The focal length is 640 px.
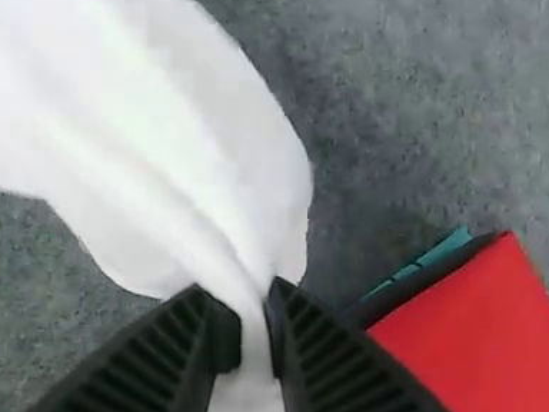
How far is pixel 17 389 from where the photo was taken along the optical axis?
26.6cm

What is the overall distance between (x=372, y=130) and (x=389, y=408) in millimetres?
228

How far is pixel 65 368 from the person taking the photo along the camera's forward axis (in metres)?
0.272

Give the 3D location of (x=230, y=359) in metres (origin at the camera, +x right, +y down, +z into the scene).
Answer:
(-0.008, 0.029, 0.124)

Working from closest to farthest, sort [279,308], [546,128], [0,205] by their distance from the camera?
[279,308] < [0,205] < [546,128]

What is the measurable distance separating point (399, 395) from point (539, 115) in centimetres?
28.9

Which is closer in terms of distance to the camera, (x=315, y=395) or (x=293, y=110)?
(x=315, y=395)

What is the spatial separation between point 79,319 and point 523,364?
0.614 feet

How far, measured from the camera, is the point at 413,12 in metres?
0.308

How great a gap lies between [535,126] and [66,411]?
31.3 cm

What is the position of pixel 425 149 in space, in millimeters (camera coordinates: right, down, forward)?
(76, -28, 321)

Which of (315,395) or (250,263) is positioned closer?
(315,395)

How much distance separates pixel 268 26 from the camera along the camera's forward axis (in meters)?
0.284

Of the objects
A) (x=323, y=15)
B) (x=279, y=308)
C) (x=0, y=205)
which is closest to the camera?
(x=279, y=308)

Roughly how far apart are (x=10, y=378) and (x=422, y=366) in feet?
0.541

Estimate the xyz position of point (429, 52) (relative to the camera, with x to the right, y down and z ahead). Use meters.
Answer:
(0.077, -0.076, 0.314)

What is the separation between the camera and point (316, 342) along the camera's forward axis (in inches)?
4.32

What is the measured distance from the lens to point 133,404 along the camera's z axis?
94mm

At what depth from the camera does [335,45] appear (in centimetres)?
29.6

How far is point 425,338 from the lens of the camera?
26.2cm

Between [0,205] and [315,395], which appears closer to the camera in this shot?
[315,395]

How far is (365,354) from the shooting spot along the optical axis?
104 millimetres

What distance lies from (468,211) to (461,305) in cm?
8.3
